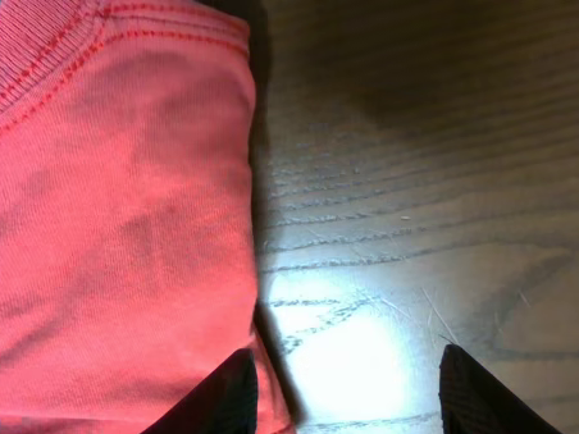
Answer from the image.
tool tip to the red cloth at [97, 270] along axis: 62 mm
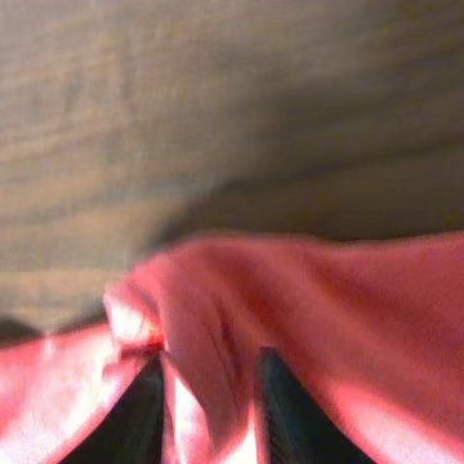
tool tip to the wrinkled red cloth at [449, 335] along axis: 26 mm
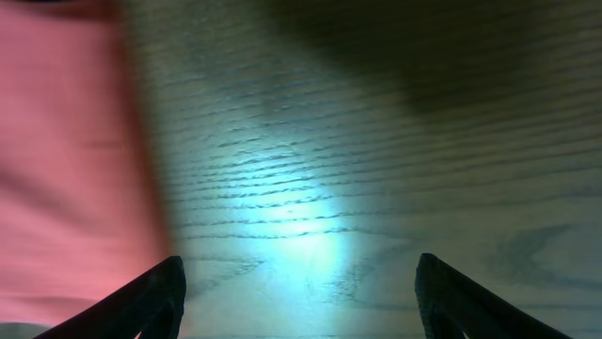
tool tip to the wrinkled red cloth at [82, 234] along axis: 71 mm
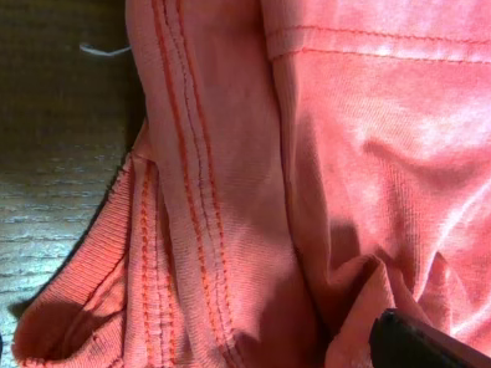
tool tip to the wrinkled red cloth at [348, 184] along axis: 37 mm
